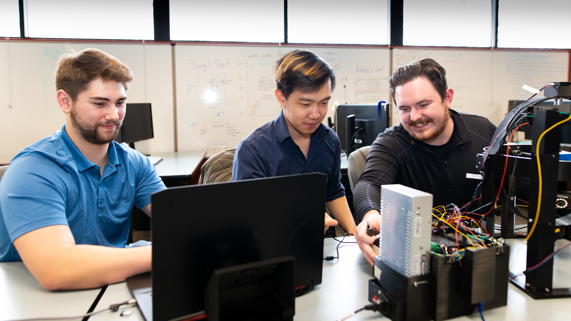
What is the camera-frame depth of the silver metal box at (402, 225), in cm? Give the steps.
Edges: (406, 186), (403, 275)
Actual size parallel to the image plane ≈ 18.9 cm
Size in pixels = √((406 - 403)² + (275 - 186)²) = 89 px
Focal length ≈ 340 px
Distance = focal length · actual size / size in pixels = 340 · 18.9 / 89 = 72.2 cm
